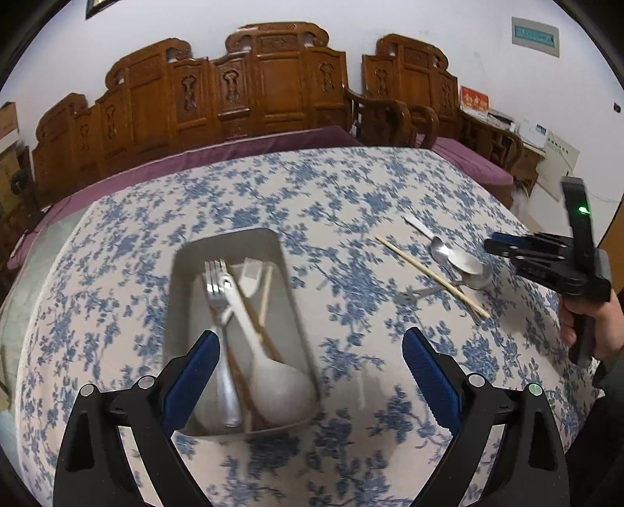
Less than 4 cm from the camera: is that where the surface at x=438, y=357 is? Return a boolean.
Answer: False
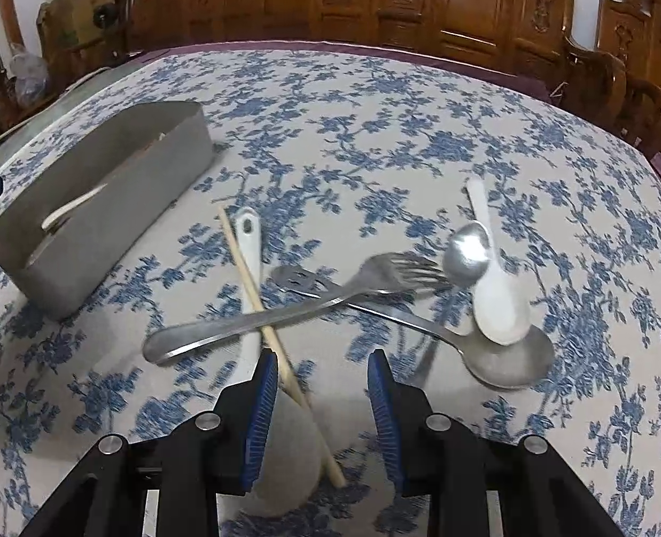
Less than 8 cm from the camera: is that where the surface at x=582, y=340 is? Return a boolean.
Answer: False
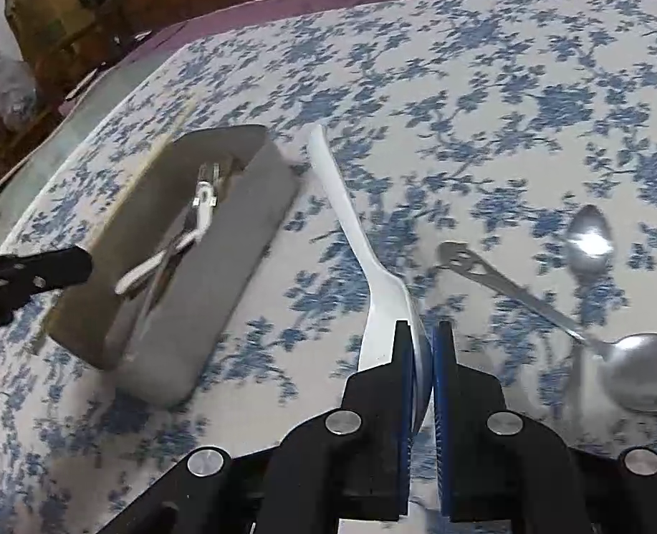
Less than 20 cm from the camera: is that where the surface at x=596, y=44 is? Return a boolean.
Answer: False
